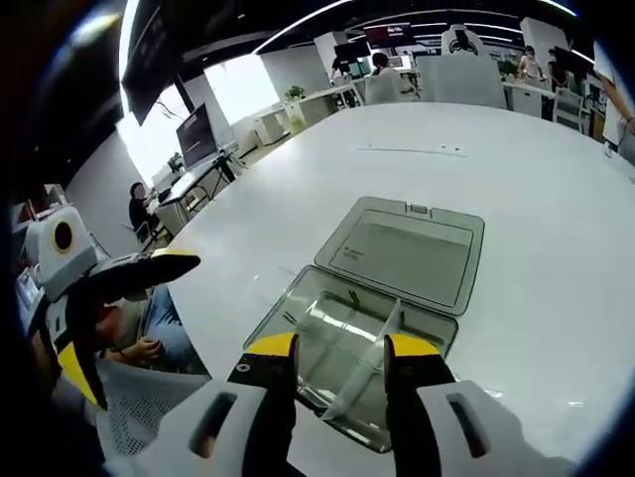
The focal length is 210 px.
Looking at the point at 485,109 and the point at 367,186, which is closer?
the point at 367,186

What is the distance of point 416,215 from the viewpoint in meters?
0.236

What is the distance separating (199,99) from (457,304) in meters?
5.078

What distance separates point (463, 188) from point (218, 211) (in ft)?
2.073

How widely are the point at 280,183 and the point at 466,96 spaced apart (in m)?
1.034

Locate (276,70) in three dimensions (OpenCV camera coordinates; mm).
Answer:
(-1497, -4369, 3785)

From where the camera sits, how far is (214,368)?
210 mm

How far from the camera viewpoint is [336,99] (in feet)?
12.213

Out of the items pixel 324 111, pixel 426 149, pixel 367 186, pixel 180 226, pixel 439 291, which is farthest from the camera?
pixel 324 111

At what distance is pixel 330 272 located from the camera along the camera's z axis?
21.5 centimetres

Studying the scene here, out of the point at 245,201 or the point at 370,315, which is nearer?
the point at 370,315

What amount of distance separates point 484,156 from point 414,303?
398 millimetres

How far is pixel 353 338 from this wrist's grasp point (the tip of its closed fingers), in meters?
0.081

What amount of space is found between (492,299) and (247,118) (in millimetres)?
5162

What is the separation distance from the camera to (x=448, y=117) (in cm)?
56.3

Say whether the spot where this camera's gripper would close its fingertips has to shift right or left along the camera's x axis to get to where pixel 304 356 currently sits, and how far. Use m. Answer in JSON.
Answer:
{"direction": "left", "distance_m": 0.045}

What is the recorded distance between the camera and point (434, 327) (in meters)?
0.158

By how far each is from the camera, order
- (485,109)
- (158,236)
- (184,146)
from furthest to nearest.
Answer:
(158,236) > (184,146) > (485,109)

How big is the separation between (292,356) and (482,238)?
0.667 ft

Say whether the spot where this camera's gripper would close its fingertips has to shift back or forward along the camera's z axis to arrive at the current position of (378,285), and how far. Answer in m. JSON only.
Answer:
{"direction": "forward", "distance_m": 0.068}

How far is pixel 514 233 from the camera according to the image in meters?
0.207

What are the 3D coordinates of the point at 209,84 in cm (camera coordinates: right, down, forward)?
(-270.7, -340.2, 290.9)

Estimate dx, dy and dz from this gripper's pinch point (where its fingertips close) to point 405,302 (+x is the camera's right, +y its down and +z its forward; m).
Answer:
(0.047, -0.005, 0.037)

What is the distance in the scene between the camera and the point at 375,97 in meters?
1.730

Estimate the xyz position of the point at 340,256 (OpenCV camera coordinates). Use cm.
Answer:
(0.6, 1.6, 23.4)

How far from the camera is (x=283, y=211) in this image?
419 mm

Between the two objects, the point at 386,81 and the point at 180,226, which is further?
the point at 180,226
